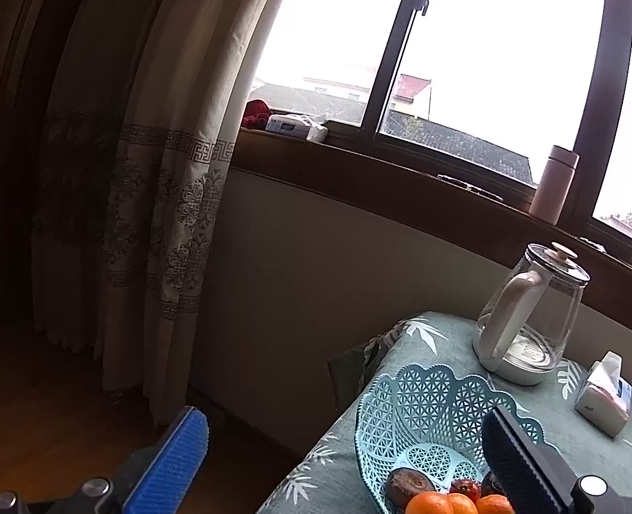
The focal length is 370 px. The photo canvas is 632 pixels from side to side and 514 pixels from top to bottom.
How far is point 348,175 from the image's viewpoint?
2.626ft

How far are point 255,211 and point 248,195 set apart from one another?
48 millimetres

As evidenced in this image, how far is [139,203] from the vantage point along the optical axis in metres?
0.905

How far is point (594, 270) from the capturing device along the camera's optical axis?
0.582m

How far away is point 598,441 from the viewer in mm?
348

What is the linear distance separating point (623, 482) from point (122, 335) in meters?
1.240

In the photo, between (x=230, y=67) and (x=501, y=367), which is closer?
(x=501, y=367)

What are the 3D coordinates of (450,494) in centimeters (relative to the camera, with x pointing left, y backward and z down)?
(-10.4, -22.6, 18.1)

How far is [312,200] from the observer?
0.850 meters

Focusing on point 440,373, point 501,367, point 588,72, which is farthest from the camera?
point 588,72

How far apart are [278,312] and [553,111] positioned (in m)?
0.871

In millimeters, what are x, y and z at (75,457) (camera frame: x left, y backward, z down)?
(758, -816, 570)

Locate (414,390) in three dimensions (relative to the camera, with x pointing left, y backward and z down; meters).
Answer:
(-0.094, -0.324, 0.126)

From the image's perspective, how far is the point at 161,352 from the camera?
0.924 meters

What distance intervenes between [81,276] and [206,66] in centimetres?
84.0

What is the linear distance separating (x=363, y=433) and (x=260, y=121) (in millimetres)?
829

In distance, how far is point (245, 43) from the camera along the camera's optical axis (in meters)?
0.744

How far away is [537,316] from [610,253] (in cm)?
40.2

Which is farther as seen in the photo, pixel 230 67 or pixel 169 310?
pixel 169 310

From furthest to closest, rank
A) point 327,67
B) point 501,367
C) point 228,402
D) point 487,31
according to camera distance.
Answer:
point 228,402
point 327,67
point 487,31
point 501,367

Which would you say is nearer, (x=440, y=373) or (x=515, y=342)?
(x=440, y=373)

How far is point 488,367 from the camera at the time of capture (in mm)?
480

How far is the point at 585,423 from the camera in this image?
1.267ft
